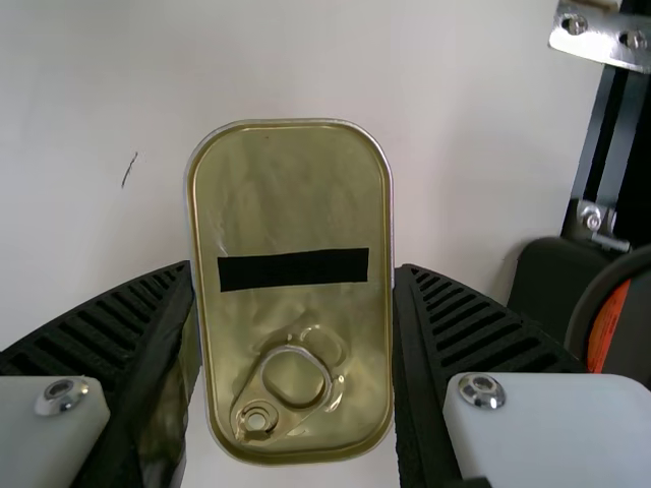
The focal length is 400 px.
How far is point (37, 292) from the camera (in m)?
0.25
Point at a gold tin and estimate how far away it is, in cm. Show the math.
Pixel: (295, 224)
Edge pixels: (198, 295), (391, 288)
Apparent size = √((391 − 198)² + (295 − 288)²) = 193 px
True size ≈ 5.6 cm
Depth = focal length × true size ÷ apparent size = 400 × 5.6 ÷ 193 = 11.6 cm
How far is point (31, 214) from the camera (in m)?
0.25
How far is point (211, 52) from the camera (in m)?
0.25
